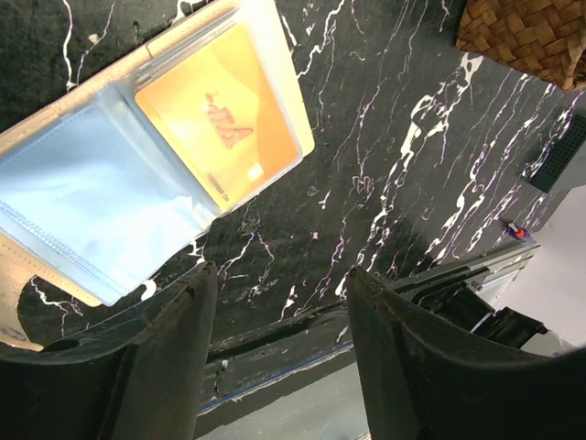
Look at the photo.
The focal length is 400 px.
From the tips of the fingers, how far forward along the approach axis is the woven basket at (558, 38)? Approx. 13.0 centimetres.
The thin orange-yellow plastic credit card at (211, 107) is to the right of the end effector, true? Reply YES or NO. NO.
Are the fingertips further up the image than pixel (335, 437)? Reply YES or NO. YES.
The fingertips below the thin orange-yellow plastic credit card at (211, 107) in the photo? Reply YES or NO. YES.
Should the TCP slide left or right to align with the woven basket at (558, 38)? Right.
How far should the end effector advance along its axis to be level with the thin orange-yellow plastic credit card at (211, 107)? Approx. 7.1 centimetres.
